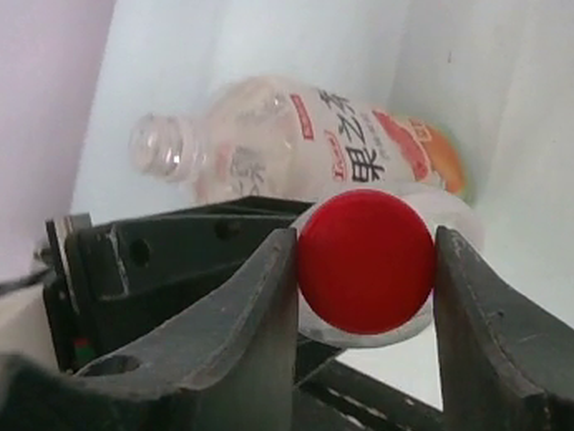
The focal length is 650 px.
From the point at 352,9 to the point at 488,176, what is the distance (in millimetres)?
187

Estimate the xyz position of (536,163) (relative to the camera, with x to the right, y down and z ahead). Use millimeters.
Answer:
(157, -33, 391)

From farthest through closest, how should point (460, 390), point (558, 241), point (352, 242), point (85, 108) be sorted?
point (85, 108), point (558, 241), point (352, 242), point (460, 390)

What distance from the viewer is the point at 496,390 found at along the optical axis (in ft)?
0.24

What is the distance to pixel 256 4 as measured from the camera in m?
0.59

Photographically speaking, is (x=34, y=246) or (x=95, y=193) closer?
(x=95, y=193)

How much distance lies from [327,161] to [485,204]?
0.505ft

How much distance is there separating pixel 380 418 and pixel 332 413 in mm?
42

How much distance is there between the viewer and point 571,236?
1.223ft

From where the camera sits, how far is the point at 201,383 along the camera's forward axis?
2.82 inches

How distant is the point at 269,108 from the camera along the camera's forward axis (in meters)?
0.31

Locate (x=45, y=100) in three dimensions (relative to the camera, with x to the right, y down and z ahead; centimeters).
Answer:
(-27.9, -13.6, 79.1)

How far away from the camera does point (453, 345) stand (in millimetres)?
113

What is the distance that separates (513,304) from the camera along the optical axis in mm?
97

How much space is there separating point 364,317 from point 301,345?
82 millimetres

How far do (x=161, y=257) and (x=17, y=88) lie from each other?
0.65 metres

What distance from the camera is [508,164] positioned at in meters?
0.41

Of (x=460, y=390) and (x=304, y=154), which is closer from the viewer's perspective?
(x=460, y=390)

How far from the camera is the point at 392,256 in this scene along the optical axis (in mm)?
139

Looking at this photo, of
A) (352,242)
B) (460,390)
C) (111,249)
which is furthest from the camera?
(111,249)

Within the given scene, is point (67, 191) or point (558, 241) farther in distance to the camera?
point (67, 191)

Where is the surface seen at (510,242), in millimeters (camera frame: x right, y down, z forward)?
(142, 18, 401)

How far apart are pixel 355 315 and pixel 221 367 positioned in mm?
67
